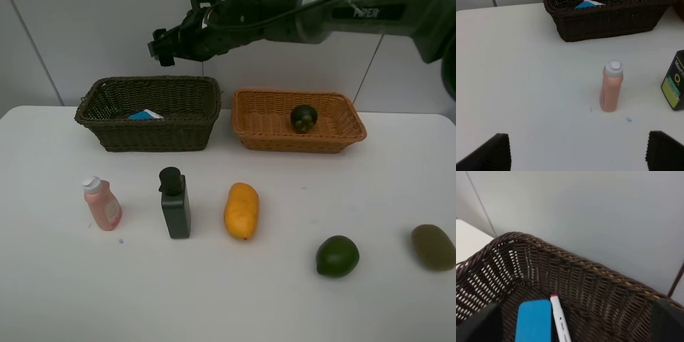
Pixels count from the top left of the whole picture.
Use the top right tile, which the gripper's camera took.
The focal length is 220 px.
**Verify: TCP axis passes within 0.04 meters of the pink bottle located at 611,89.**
Nope.

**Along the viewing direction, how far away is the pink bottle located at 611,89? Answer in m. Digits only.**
0.362

